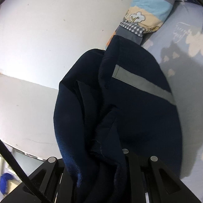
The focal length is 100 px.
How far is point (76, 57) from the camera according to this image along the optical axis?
3.532 ft

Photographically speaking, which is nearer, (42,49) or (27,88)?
(42,49)

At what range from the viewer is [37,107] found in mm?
1145

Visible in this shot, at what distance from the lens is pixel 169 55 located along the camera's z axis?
0.254m

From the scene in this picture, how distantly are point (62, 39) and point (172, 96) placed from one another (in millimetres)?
1170

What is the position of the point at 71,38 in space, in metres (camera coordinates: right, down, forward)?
(-0.332, -0.718, 0.890)

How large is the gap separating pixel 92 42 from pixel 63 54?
0.386 meters

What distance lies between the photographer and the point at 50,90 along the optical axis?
55.43 inches

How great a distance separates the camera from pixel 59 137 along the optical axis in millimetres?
61

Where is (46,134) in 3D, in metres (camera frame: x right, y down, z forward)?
(-0.695, 0.403, 1.018)

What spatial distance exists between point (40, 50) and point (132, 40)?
1.134 metres

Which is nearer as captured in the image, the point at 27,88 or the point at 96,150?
the point at 96,150

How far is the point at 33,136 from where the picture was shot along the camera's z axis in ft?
2.999

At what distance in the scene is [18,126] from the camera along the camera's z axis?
0.866 m

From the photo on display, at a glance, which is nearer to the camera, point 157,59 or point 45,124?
point 157,59

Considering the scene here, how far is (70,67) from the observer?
118.8 cm
